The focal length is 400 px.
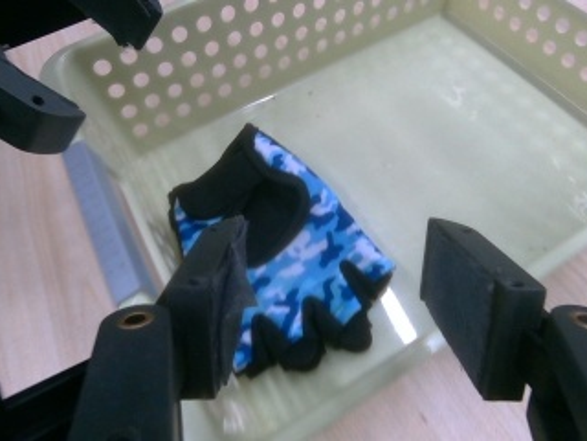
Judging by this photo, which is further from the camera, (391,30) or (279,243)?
(391,30)

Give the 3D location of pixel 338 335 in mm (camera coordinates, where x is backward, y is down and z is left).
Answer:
(-184, 53, -21)

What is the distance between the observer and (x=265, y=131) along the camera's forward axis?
27.1 cm

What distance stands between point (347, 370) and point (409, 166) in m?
0.128

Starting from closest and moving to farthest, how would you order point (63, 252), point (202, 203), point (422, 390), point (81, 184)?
1. point (81, 184)
2. point (422, 390)
3. point (202, 203)
4. point (63, 252)

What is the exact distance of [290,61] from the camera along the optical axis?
275 millimetres

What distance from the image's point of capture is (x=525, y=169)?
238 millimetres

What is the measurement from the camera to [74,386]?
0.210 ft

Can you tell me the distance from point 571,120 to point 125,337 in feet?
0.954

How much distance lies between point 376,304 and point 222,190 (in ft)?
0.330

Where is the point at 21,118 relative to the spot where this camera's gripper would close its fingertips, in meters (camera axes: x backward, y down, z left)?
(-0.001, -0.035, 0.087)

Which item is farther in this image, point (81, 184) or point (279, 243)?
point (279, 243)

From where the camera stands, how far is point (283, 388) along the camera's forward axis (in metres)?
0.193

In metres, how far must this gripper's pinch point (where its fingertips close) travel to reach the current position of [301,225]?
0.085

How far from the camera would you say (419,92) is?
27.4 centimetres

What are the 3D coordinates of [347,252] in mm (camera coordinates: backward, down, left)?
(-199, 16, -27)

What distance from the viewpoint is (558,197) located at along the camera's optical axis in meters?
0.227

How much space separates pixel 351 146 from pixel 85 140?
0.154 m

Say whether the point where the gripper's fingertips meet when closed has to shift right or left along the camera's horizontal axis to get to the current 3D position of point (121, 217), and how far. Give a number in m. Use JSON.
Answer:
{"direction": "left", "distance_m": 0.078}

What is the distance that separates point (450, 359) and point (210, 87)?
0.693 feet

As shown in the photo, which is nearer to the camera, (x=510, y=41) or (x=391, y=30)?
(x=510, y=41)

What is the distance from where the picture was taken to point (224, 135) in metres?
0.272

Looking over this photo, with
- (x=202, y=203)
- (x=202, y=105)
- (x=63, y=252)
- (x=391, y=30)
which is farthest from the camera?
(x=391, y=30)

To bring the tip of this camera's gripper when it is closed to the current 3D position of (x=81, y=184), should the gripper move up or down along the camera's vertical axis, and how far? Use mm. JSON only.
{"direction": "up", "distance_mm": 21}

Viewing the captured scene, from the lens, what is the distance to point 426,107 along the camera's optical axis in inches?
10.52

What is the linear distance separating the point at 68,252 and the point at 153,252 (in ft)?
0.306

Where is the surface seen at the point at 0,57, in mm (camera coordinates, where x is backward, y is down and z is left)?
(-111, -45, 82)
